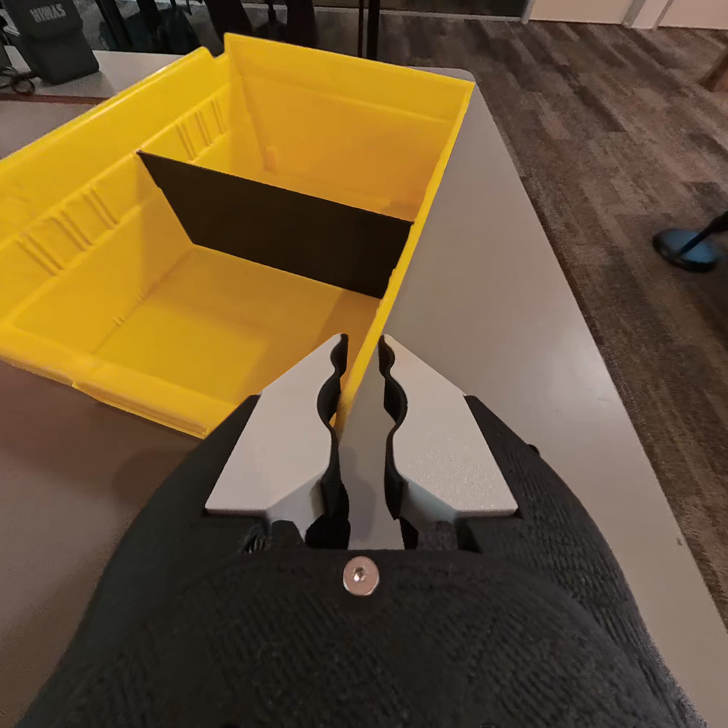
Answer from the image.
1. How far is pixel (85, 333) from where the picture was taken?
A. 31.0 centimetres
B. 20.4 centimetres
B.
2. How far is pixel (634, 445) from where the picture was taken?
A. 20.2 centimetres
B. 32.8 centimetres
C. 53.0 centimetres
A.
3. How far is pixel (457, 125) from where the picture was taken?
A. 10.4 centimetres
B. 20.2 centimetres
B.
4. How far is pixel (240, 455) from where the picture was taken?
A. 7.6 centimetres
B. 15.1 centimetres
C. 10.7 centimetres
A.
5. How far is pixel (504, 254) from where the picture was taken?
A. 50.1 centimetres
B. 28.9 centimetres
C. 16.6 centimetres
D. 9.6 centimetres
B.
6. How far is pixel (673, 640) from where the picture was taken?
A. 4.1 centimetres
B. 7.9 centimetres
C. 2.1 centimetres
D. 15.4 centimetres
D.
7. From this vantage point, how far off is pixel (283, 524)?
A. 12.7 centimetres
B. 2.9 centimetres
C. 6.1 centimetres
C.
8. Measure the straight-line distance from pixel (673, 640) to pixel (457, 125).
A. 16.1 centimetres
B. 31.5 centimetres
B.
